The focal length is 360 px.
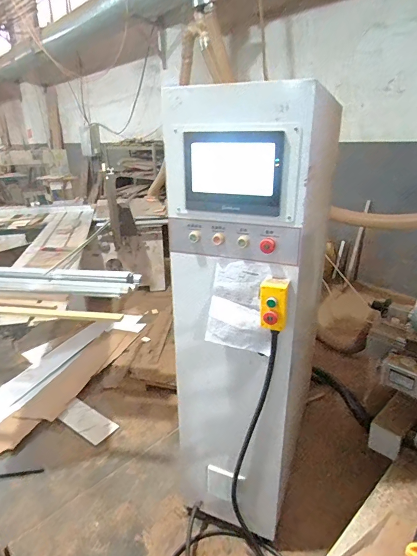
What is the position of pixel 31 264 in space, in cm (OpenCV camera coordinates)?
(-102.7, -8.0, 206.2)

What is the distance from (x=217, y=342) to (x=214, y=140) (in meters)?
0.594

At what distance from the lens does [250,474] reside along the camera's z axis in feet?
4.314

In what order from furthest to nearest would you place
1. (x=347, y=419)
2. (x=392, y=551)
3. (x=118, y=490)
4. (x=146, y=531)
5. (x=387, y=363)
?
(x=347, y=419) > (x=118, y=490) > (x=146, y=531) > (x=387, y=363) > (x=392, y=551)

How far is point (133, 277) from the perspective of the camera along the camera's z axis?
172.2 centimetres

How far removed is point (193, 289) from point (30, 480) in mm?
1267

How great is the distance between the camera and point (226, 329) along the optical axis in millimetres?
1093

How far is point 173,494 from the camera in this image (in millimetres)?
1564

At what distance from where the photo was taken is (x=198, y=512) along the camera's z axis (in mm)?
1467

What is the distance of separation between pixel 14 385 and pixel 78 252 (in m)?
0.961

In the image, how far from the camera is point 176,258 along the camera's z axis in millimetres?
1117

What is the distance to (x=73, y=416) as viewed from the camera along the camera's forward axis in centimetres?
203.5

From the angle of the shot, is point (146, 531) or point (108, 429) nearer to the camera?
point (146, 531)

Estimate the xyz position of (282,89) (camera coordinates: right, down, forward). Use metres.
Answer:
(0.170, -0.433, 0.816)

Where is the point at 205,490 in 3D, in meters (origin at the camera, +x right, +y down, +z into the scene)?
(-0.011, 0.831, 1.388)

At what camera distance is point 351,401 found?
2.132 m

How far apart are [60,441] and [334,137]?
6.907ft

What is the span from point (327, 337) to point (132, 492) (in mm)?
1644

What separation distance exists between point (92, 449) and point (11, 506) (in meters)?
0.410

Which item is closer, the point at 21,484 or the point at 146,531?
the point at 146,531

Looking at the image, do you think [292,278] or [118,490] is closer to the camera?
[292,278]

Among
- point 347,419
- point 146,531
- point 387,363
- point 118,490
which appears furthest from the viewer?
point 347,419

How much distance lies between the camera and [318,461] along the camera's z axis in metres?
1.708
